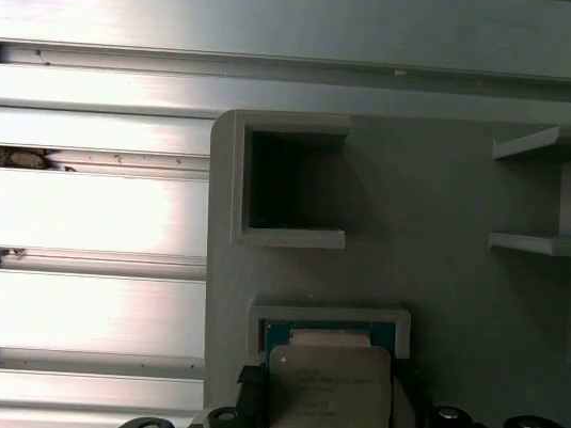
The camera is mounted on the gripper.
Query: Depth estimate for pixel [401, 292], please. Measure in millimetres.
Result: 158 mm
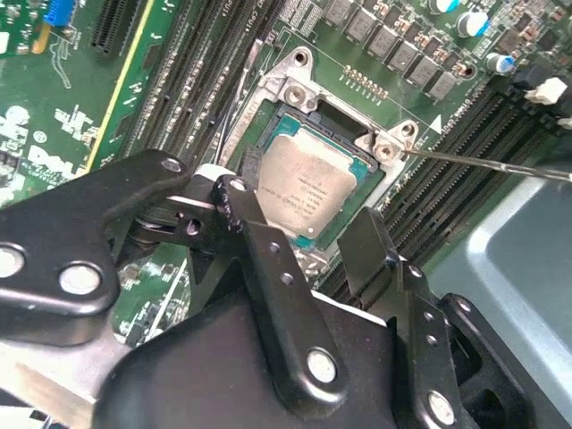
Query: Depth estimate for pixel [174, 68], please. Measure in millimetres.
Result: 142 mm
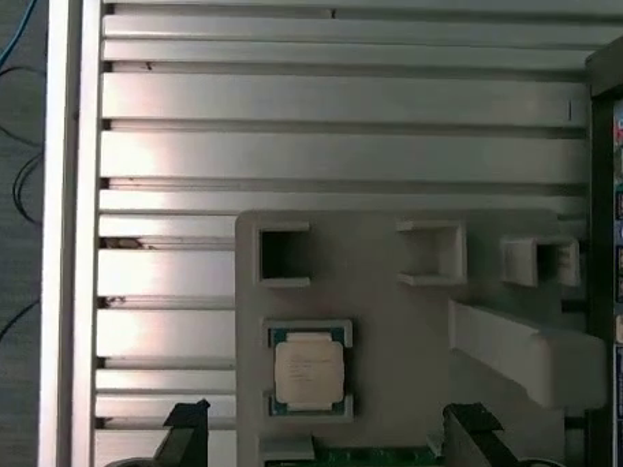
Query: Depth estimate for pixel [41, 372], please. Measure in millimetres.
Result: 349 mm
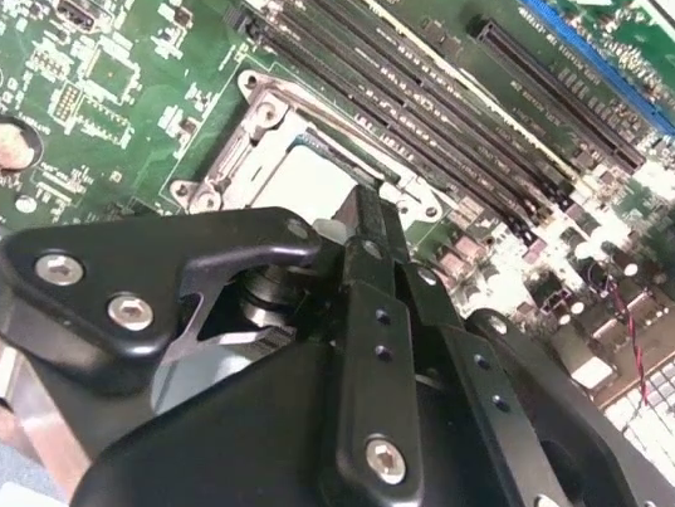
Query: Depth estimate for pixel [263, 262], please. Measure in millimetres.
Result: 102 mm
